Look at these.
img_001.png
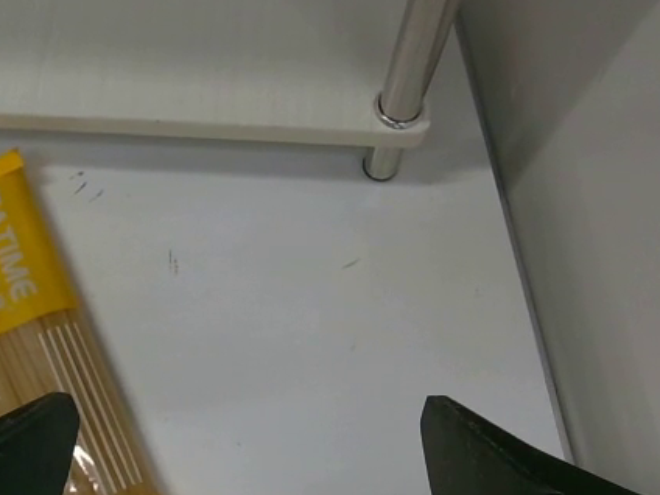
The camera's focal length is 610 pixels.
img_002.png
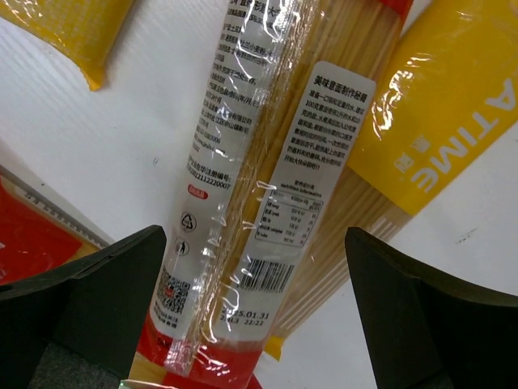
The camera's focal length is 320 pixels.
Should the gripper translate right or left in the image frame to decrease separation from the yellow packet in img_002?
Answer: left
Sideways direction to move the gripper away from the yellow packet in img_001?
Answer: right
